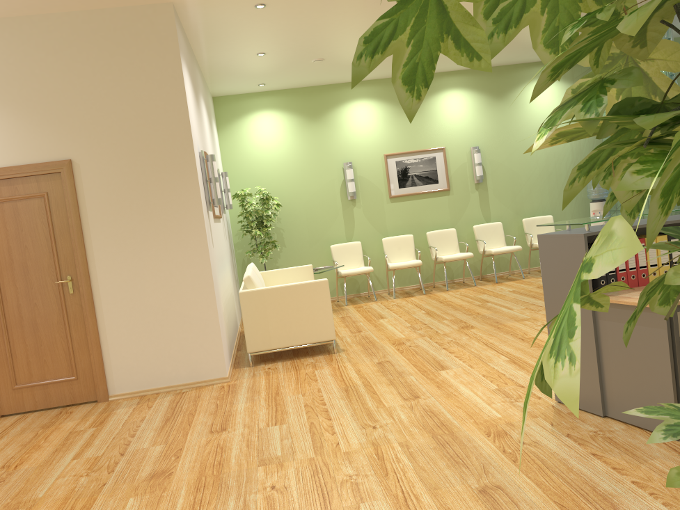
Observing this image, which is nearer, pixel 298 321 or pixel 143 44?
pixel 143 44

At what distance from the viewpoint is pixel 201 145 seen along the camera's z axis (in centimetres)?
620

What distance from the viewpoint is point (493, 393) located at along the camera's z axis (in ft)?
14.0

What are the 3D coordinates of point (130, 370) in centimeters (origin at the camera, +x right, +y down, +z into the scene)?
(-184, 102, 542)

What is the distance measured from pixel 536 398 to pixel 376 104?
655 cm

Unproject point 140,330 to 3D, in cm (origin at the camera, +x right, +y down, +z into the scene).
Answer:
(-175, 67, 542)

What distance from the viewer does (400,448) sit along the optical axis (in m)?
3.52

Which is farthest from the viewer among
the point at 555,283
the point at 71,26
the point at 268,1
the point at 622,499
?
the point at 268,1

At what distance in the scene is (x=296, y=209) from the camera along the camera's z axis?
31.5 ft

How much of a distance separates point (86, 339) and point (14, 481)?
171 cm

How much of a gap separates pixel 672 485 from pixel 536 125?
33.6 feet

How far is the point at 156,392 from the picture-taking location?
5444 millimetres

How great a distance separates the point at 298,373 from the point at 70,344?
200 centimetres

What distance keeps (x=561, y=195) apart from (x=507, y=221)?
1.00 meters

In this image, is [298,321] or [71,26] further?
[298,321]

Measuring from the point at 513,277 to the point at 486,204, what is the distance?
1.24 meters

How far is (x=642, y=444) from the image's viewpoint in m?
3.17

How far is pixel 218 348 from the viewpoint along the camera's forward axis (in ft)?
18.1

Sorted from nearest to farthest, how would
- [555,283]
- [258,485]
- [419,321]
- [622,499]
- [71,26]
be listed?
[622,499], [258,485], [555,283], [71,26], [419,321]

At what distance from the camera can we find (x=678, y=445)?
122 inches

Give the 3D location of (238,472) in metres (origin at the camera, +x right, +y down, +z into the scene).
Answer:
(-0.57, 1.23, 3.48)

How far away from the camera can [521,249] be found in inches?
367
